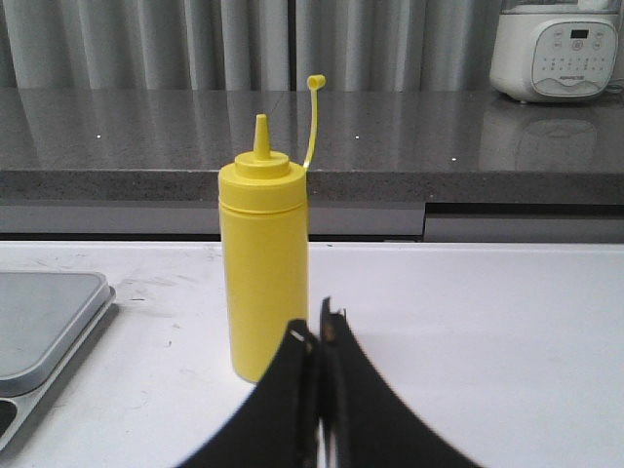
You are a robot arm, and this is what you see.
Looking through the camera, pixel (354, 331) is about 43.3 centimeters away.
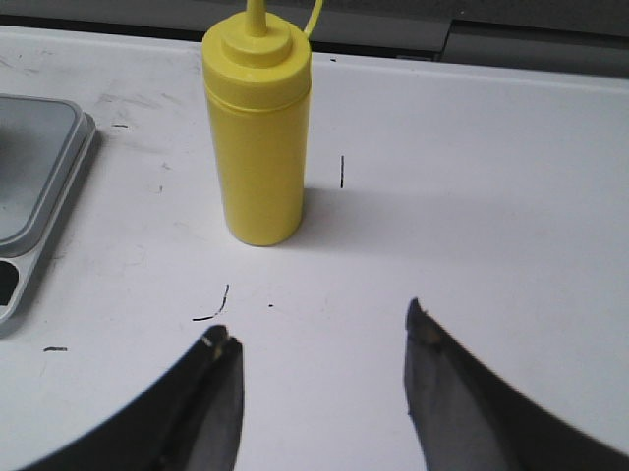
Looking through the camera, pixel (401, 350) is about 34.4 centimeters away.
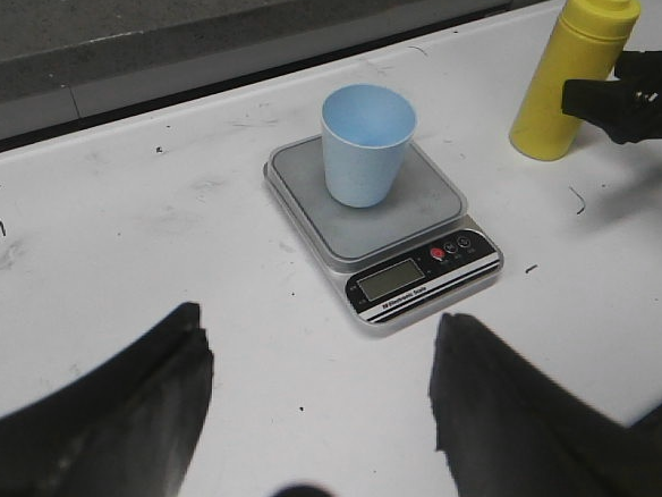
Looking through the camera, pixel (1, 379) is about 40.3 centimeters away.
